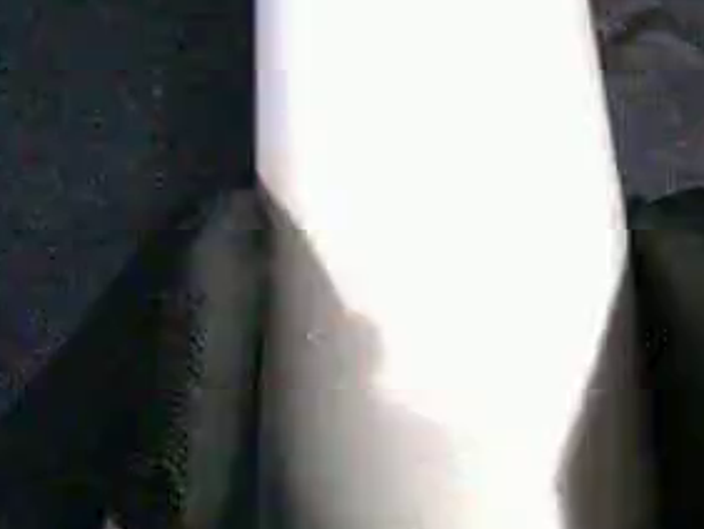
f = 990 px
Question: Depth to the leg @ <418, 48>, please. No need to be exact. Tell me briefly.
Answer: About 100 millimeters.

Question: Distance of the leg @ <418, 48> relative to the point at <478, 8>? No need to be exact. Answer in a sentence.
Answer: It's about 8 millimeters.

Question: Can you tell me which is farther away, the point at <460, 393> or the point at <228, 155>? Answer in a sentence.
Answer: That's the point at <228, 155>.

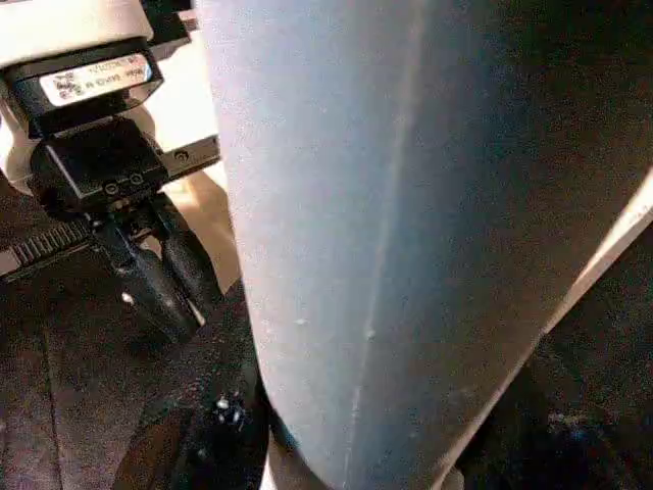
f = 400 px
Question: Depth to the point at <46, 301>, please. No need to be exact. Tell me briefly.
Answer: About 264 millimeters.

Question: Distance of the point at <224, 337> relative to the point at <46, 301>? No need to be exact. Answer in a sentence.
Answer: It's about 249 millimeters.

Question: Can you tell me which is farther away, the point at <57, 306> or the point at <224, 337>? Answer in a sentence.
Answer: That's the point at <57, 306>.

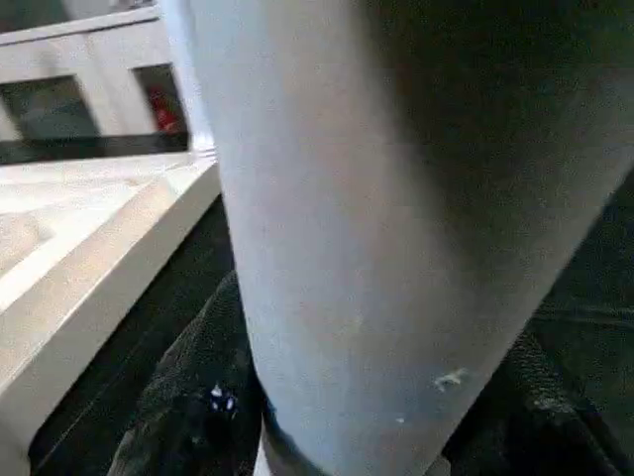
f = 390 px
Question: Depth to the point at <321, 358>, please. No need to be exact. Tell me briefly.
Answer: About 61 millimeters.

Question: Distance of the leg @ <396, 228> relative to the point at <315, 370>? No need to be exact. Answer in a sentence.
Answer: It's about 30 millimeters.

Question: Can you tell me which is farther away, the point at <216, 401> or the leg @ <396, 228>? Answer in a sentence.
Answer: That's the point at <216, 401>.

